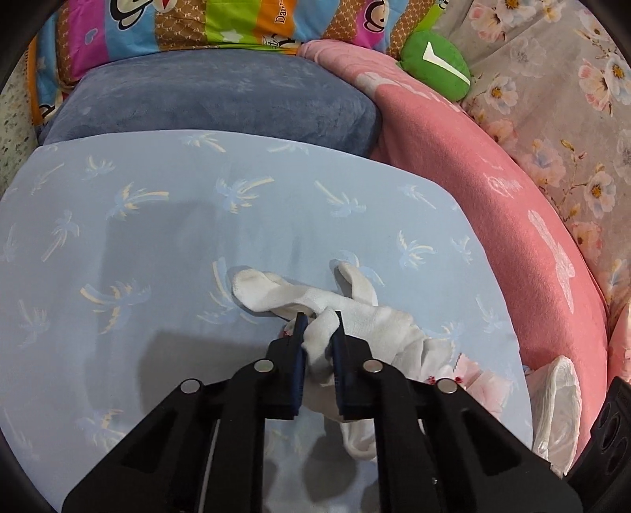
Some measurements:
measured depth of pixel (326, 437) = 114 millimeters
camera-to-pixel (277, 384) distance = 72 millimeters
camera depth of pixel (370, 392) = 69 millimeters
